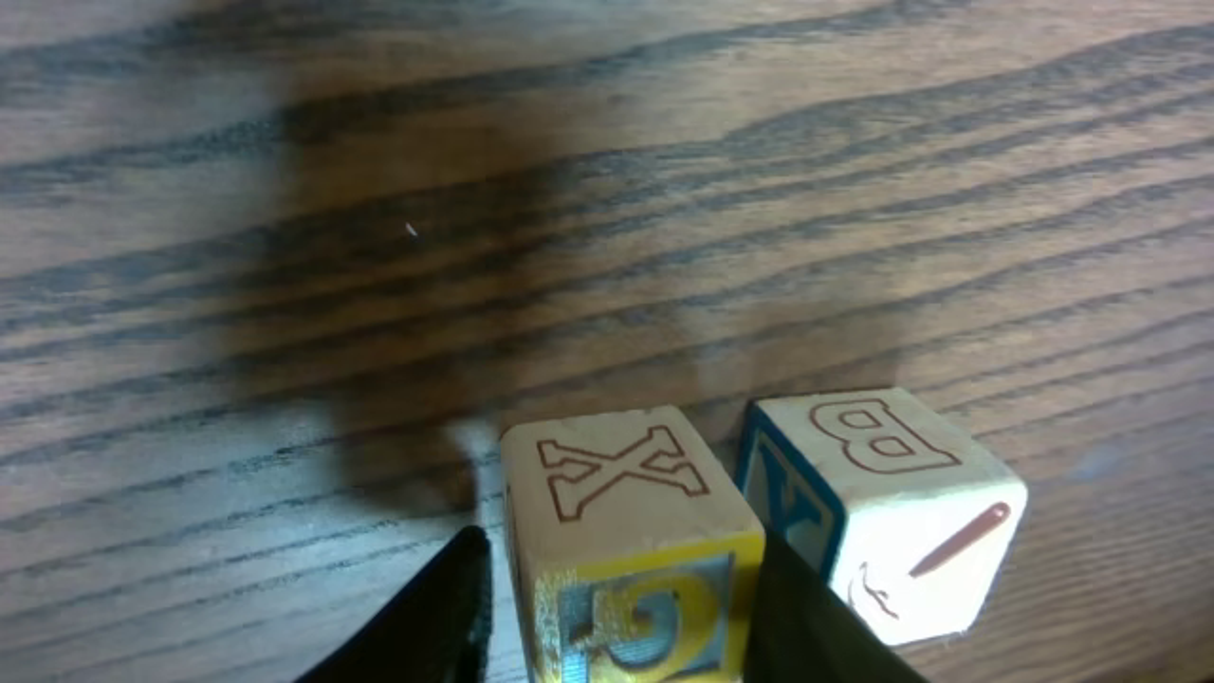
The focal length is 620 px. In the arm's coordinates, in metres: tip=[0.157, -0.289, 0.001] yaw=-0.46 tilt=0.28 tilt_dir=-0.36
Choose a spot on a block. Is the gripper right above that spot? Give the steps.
Block: pixel (634, 528)
Where the gripper would land: (602, 560)
Error right in the picture ≈ 0.001 m
Error up in the picture ≈ 0.016 m
Picture right, in the arm's axes = (cos(yaw), sin(yaw)) = (cos(-0.46), sin(-0.46)) = (0.896, -0.444)
Picture up, in the arm's axes = (-sin(yaw), cos(yaw)) = (0.444, 0.896)
Move = error right * picture right + error up * picture up = 0.001 * (0.896, -0.444) + 0.016 * (0.444, 0.896) = (0.008, 0.014) m
Goal = tip + move = (0.157, -0.289) + (0.008, 0.014) = (0.165, -0.275) m
Length of the move = sqrt(0.008^2 + 0.014^2) = 0.016 m
Lined up (within 0.02 m)? 0.016 < 0.02, so yes
